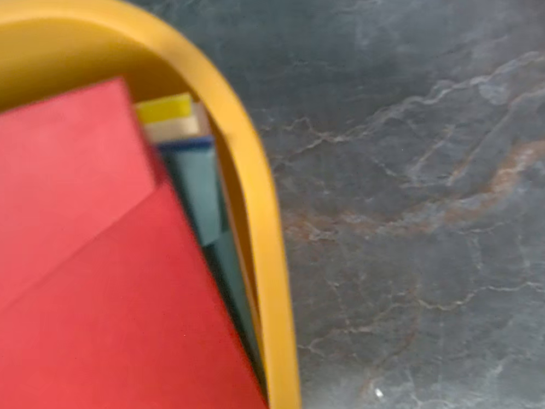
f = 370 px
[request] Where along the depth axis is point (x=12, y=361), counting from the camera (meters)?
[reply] Close to 0.088 m.
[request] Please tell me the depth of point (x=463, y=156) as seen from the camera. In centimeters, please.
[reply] Estimated at 12.9 cm.
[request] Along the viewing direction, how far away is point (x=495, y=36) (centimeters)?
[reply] Roughly 12.9 cm from the viewpoint.
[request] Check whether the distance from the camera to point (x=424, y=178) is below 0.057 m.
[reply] no
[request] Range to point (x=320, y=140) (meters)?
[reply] 0.137 m or so.
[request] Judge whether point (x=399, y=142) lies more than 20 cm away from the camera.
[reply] no
